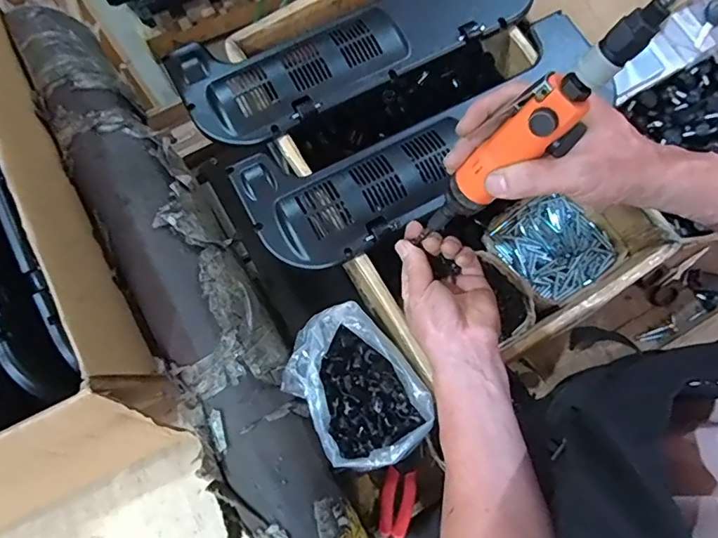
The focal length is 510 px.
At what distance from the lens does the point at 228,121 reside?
599 mm

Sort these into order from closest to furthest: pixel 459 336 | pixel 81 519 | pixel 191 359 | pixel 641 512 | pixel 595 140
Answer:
pixel 641 512 → pixel 595 140 → pixel 459 336 → pixel 191 359 → pixel 81 519

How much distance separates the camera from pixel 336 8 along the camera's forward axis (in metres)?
0.69

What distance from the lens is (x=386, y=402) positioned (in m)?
0.58

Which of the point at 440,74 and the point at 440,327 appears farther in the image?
the point at 440,74

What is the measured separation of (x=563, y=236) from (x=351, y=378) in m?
0.37

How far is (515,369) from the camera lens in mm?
720

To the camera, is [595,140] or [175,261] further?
[175,261]

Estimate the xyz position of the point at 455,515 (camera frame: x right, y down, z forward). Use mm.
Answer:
(80, 204, 420)

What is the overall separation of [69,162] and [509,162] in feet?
1.67

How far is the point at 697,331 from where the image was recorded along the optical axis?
0.74m

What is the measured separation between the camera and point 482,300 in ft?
1.63

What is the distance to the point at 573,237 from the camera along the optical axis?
719 mm

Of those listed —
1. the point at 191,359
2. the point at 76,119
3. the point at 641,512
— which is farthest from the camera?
the point at 76,119

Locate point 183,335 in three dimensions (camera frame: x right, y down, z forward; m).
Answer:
(-0.190, 0.072, 0.549)

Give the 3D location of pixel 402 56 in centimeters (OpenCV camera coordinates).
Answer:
(5.3, -26.3, 62.8)

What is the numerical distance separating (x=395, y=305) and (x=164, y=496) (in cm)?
42.7

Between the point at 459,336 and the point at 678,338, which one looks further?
the point at 678,338

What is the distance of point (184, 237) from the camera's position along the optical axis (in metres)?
0.57

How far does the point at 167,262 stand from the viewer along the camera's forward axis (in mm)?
567

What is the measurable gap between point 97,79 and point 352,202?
36.0 cm

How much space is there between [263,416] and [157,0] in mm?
1454

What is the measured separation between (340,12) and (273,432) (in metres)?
0.55
